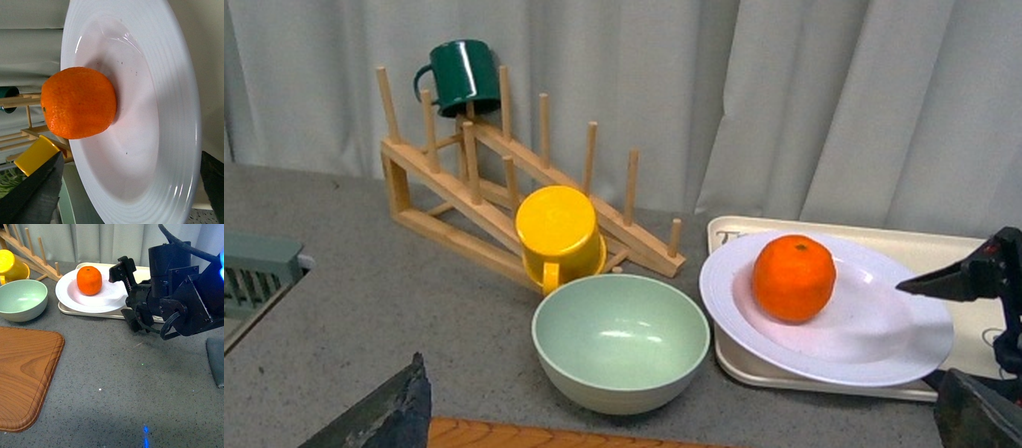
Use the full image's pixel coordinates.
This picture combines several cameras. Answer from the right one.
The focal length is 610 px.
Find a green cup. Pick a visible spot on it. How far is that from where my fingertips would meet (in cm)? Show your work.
Where the fingertips would meet: at (684, 386), depth: about 10.2 cm
Green cup: at (463, 72), depth: about 66.6 cm
Ahead = object depth - fingertip depth = 66.6 - 10.2 = 56.4 cm
Right of the fingertips: about -18.5 cm
Down from the fingertips: about -24.2 cm
Total distance = sqrt(ahead^2 + right^2 + down^2) = sqrt(56.4^2 + (-18.5)^2 + (-24.2)^2) = 64.1 cm
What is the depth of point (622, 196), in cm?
75.5
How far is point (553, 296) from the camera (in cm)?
50.2
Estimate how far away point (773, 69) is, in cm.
64.2
